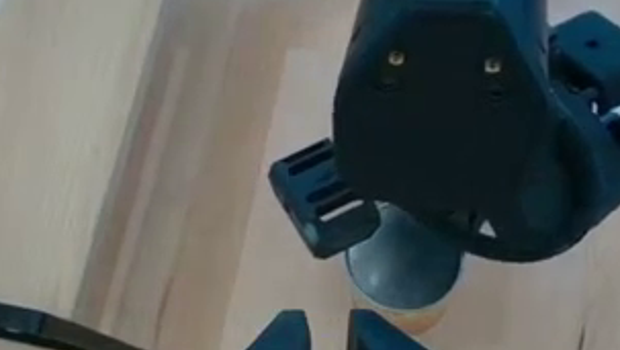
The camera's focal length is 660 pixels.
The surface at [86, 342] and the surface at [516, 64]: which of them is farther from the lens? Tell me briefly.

Looks like the surface at [86, 342].

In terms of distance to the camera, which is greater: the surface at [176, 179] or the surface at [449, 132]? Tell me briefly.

The surface at [176, 179] is further.

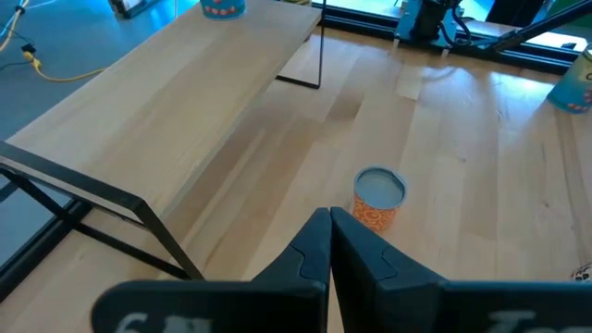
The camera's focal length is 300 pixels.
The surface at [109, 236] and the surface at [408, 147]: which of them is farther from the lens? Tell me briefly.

Looks like the surface at [408, 147].

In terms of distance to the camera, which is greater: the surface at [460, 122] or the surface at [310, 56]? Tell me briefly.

The surface at [310, 56] is further.

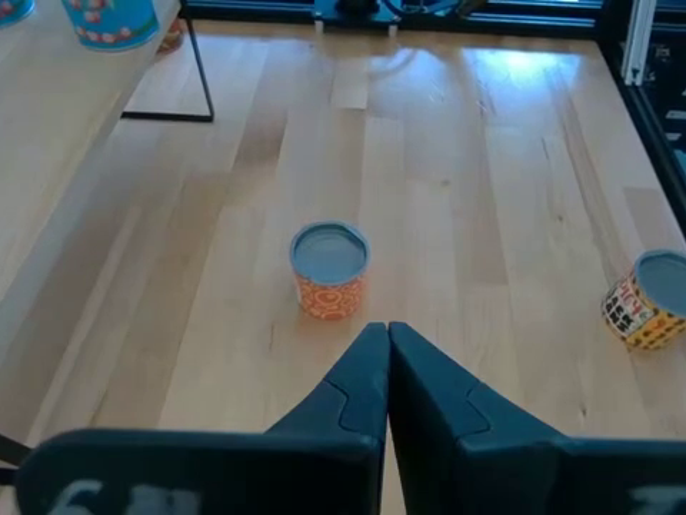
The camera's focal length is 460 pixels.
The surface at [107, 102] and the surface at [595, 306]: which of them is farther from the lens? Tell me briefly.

Looks like the surface at [595, 306].

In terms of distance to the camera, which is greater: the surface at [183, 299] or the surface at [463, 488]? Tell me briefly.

The surface at [183, 299] is further.

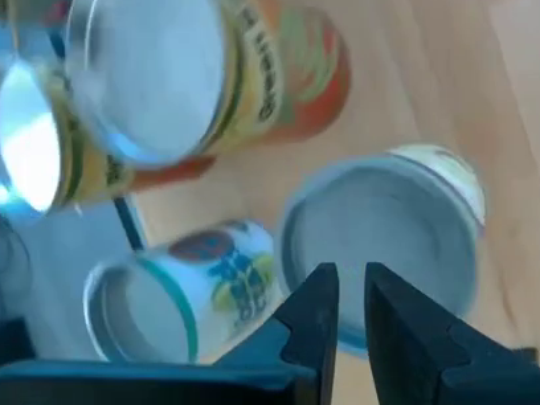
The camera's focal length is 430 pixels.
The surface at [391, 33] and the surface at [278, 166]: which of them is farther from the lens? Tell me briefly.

Looks like the surface at [278, 166].

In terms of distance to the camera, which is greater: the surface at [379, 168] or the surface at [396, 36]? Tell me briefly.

The surface at [396, 36] is further.

